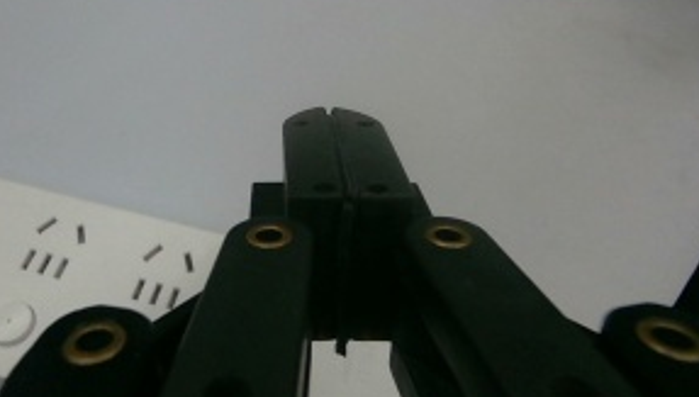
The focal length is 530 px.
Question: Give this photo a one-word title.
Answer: Gripper

Question: Could you figure out which of the spot at (x=685, y=286) and the white power strip near (x=6, y=271) is farther away? Answer in a sentence.
Answer: It's the spot at (x=685, y=286).

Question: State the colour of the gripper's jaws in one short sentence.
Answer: The gripper's jaws are black.

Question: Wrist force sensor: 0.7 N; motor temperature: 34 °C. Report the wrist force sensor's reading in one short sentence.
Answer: The wrist force sensor reads 0.7 N.

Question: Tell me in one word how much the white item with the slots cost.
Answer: Unknown

